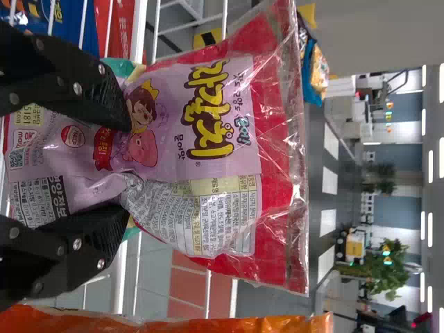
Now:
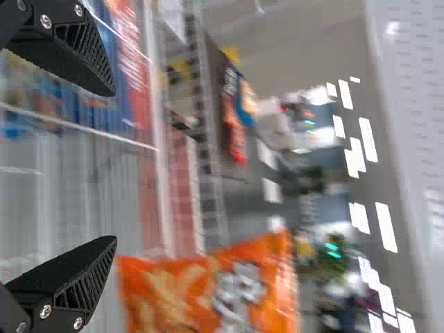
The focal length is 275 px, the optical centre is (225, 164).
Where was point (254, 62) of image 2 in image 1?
[334, 28]
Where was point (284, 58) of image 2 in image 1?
[375, 24]
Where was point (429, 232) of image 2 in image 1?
out of view
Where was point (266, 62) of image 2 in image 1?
[351, 28]
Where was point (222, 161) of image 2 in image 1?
hidden
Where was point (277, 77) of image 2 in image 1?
[361, 50]
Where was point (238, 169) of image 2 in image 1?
hidden
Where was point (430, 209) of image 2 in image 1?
out of view
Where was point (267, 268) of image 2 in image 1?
out of view
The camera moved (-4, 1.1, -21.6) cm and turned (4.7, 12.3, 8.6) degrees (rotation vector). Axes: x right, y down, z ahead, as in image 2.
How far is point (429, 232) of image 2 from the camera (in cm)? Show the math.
Same point in image 1: out of view, so can't triangulate
Estimated depth ~ 31.9 cm
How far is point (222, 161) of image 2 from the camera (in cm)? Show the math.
Same point in image 1: hidden, so can't triangulate
Estimated depth ~ 132.0 cm
